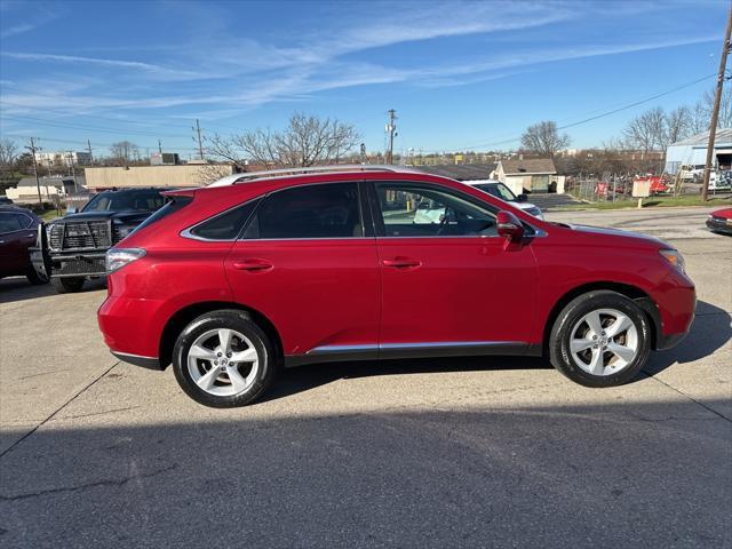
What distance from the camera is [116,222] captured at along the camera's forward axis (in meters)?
8.22

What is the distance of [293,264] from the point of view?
12.3 feet

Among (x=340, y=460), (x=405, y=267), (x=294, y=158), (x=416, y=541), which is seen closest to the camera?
(x=416, y=541)

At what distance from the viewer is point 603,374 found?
403 centimetres

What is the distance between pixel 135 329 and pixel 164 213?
93cm

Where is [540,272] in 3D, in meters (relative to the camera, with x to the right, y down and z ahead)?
(1.33, -0.01, 3.89)

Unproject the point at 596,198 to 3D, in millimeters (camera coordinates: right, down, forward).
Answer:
(20876, -6890, 46312)

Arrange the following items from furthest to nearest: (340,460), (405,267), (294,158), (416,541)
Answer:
(294,158), (405,267), (340,460), (416,541)

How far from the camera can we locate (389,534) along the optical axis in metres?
2.49

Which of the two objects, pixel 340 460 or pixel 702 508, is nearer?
pixel 702 508

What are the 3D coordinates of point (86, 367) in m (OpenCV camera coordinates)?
(-2.73, 0.91, 4.98)

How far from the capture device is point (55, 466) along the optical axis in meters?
3.21

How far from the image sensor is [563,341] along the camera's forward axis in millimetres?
3982

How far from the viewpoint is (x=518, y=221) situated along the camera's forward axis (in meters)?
3.83

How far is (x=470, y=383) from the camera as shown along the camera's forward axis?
420 centimetres

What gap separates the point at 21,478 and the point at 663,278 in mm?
4669

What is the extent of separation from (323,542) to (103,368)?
3.43 m

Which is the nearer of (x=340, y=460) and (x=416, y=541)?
(x=416, y=541)

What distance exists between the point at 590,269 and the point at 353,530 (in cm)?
261

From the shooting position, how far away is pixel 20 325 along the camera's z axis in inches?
267

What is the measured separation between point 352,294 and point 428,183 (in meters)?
1.07

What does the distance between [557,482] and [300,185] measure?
269cm

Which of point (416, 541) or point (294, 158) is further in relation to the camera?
point (294, 158)
